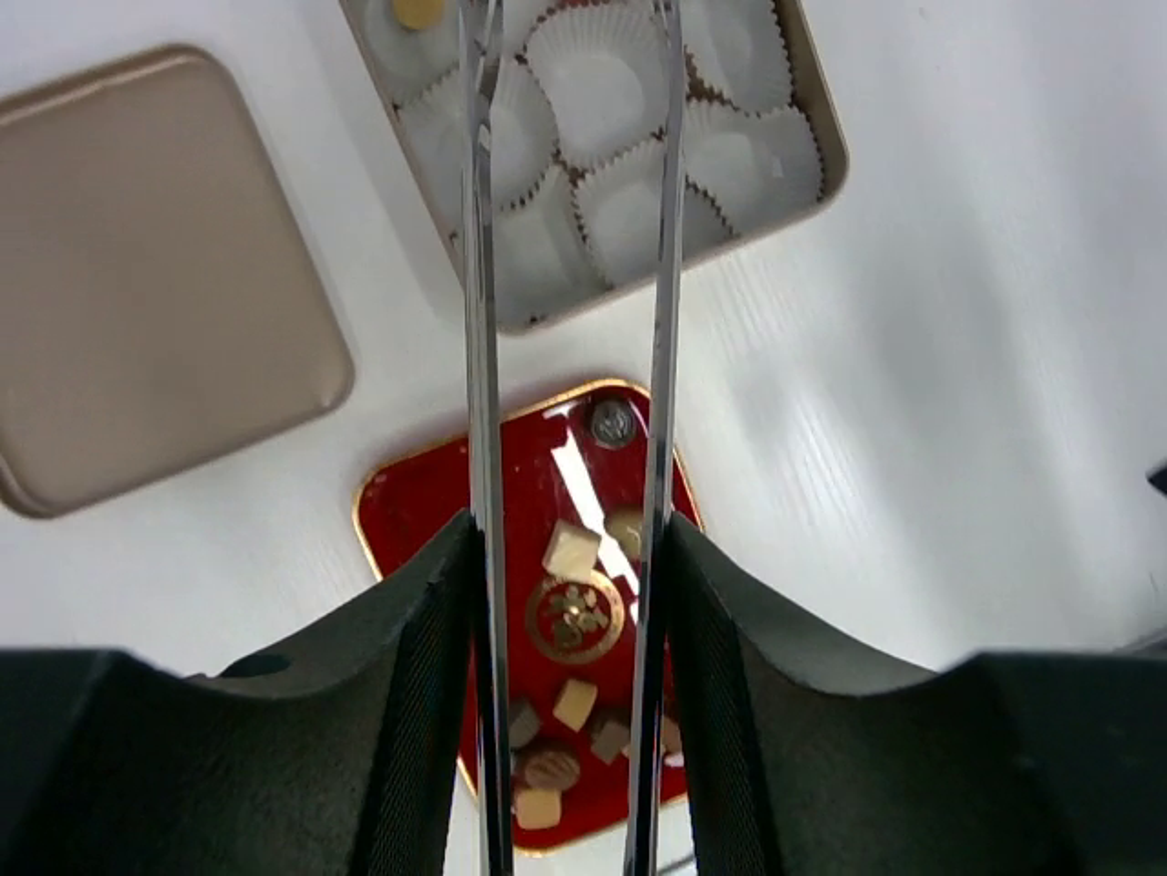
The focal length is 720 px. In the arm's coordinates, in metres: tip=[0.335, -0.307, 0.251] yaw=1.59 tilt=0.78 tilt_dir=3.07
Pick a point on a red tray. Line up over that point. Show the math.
Red tray: at (560, 475)
Spot straight below the gripper: (531, 431)
Gap right in the picture ~ 0.016 m
Gap up in the picture ~ -0.023 m
Picture right, in the arm's axes = (cos(yaw), sin(yaw)) = (cos(1.59), sin(1.59)) = (-0.019, 1.000)
Picture up, in the arm's axes = (-sin(yaw), cos(yaw)) = (-1.000, -0.019)
Move = gap right * picture right + gap up * picture up = 0.016 * (-0.019, 1.000) + (-0.023) * (-1.000, -0.019) = (0.023, 0.016) m
Target = tip + move = (0.335, -0.307) + (0.023, 0.016) = (0.358, -0.291) m
Distance to move = sqrt(0.023**2 + 0.016**2) = 0.028 m
Already lined up (within 0.02 m)? 0.028 >= 0.02, so no
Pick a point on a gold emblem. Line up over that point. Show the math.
Gold emblem: at (573, 619)
Spot straight below the gripper: (531, 431)
Gap right in the picture ~ 0.023 m
Gap up in the picture ~ -0.104 m
Picture right, in the arm's axes = (cos(yaw), sin(yaw)) = (cos(1.59), sin(1.59)) = (-0.019, 1.000)
Picture up, in the arm's axes = (-sin(yaw), cos(yaw)) = (-1.000, -0.019)
Move = gap right * picture right + gap up * picture up = 0.023 * (-0.019, 1.000) + (-0.104) * (-1.000, -0.019) = (0.104, 0.025) m
Target = tip + move = (0.335, -0.307) + (0.104, 0.025) = (0.439, -0.282) m
Distance to move = sqrt(0.104**2 + 0.025**2) = 0.107 m
Already lined up (within 0.02 m)? 0.107 >= 0.02, so no
